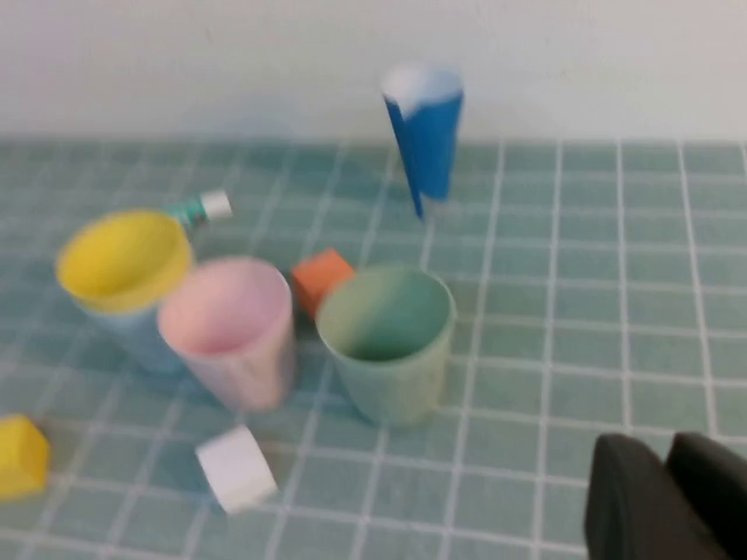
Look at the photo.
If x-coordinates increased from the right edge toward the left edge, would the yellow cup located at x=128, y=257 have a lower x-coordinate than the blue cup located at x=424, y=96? no
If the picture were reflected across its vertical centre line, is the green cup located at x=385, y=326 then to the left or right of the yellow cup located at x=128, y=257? left
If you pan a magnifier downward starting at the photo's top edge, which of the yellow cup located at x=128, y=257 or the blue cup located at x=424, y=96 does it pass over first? the blue cup
